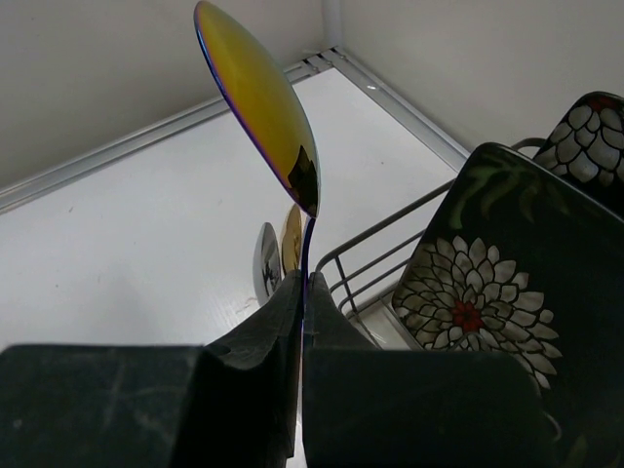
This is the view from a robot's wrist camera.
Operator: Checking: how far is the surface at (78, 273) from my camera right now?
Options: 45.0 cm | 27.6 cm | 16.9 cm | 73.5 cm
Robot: 45.0 cm
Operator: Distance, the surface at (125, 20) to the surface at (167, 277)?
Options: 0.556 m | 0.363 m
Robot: 0.363 m
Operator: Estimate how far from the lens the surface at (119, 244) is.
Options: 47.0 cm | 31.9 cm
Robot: 47.0 cm
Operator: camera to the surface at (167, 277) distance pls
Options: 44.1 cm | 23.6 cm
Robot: 44.1 cm
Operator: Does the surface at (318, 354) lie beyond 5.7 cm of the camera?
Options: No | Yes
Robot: No
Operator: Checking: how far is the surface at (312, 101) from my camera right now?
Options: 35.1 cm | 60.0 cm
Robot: 60.0 cm
